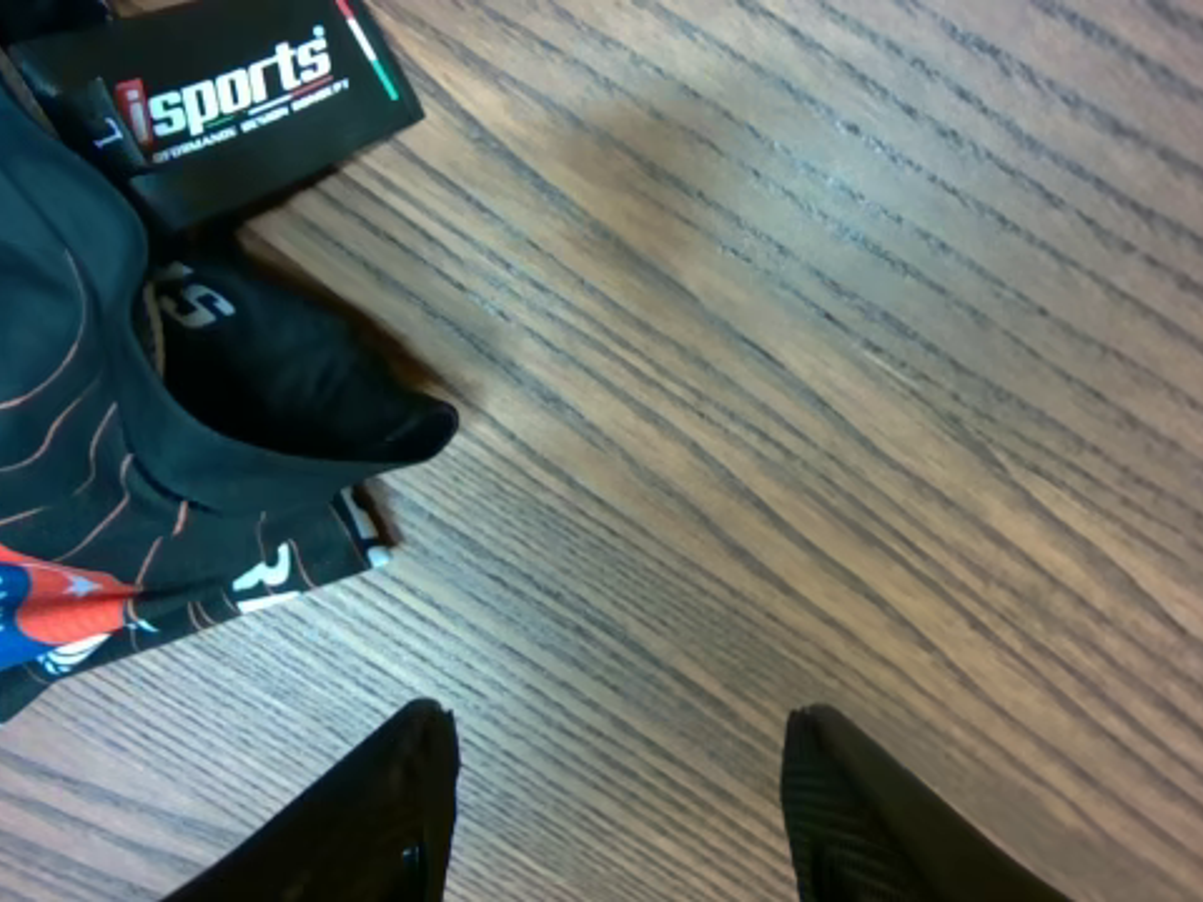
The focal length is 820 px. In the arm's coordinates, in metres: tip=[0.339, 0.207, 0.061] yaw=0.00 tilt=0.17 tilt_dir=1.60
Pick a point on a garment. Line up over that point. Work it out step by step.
Garment: pixel (109, 434)
Where the gripper would land: (619, 534)
Gap right in the picture ≈ -0.091 m
Gap up in the picture ≈ 0.022 m
Picture right, in the arm's axes = (cos(yaw), sin(yaw)) = (cos(0.00), sin(0.00)) = (1.000, 0.000)
Picture up, in the arm's axes = (-sin(yaw), cos(yaw)) = (0.000, 1.000)
Move = gap right × picture right + gap up × picture up = -0.091 × (1.000, 0.000) + 0.022 × (0.000, 1.000) = (-0.091, 0.022) m
New position = tip + move = (0.339, 0.207) + (-0.091, 0.022) = (0.248, 0.229) m
Distance to move = √((-0.091)² + 0.022²) = 0.094 m
Lined up already (within 0.02 m)? 0.094 ≥ 0.02, so no
